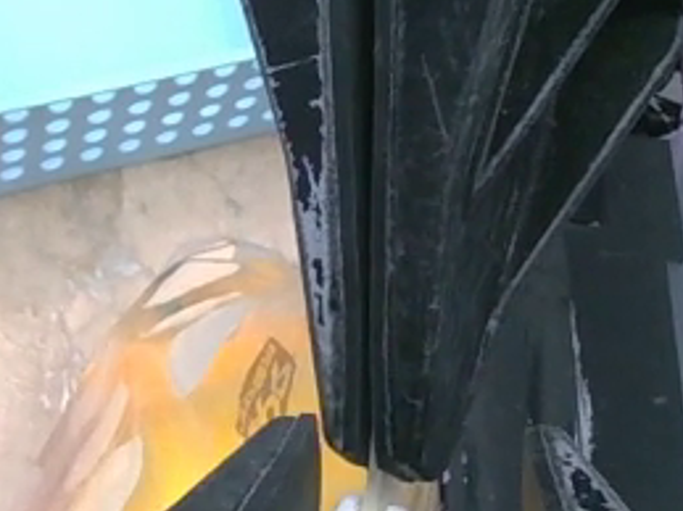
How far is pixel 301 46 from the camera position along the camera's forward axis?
0.429ft

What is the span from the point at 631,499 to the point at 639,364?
6.0cm

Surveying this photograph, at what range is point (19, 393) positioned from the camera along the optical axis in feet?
1.389

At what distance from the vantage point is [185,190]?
473mm

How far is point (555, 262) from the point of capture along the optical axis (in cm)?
49.7

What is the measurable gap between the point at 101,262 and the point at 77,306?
0.068ft

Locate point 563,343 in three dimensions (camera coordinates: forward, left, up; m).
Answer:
(0.482, -0.096, -0.038)

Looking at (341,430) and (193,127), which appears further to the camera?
(193,127)

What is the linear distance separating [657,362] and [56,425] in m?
0.250

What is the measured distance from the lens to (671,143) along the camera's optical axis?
1.778 ft

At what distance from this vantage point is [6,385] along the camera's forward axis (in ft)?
1.389

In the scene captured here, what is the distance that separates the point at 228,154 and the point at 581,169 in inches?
13.30

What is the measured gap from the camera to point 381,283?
13.6 centimetres

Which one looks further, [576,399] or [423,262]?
[576,399]

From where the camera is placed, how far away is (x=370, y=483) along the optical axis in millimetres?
155

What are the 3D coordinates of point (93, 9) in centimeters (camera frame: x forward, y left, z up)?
(49.4, 10.2, 10.4)

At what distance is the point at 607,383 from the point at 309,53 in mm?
376

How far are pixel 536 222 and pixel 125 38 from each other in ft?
1.199

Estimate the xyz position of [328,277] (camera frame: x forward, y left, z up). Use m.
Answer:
(0.139, 0.001, -0.003)

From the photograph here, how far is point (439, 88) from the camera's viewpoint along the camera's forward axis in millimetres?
125

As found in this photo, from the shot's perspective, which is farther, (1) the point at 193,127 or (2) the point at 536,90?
(1) the point at 193,127
